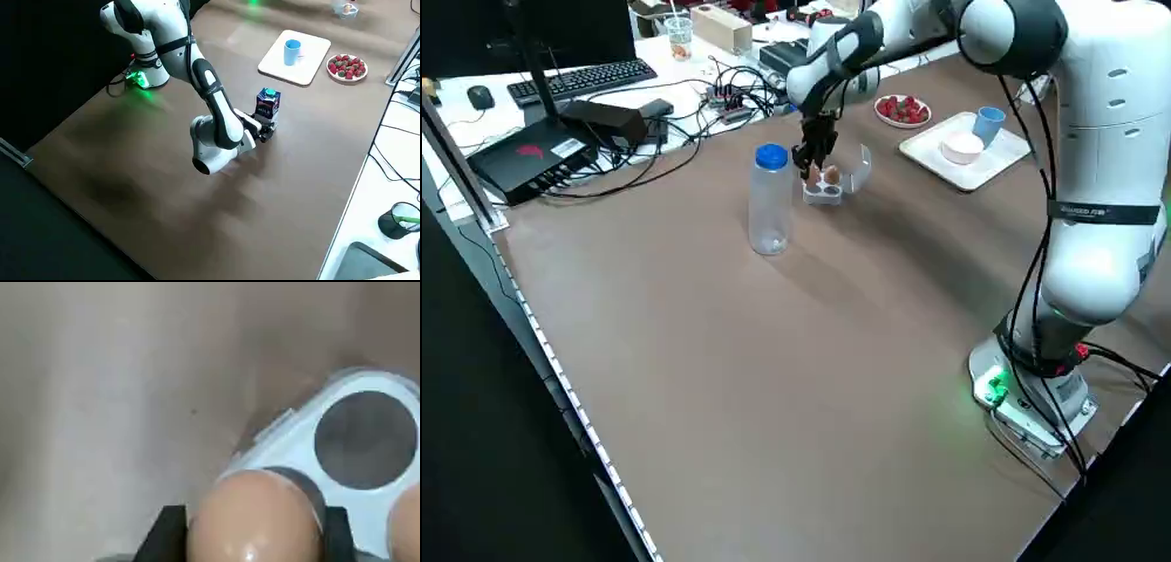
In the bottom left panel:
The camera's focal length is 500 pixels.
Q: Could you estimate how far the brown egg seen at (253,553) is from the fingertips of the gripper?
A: 2.6 cm.
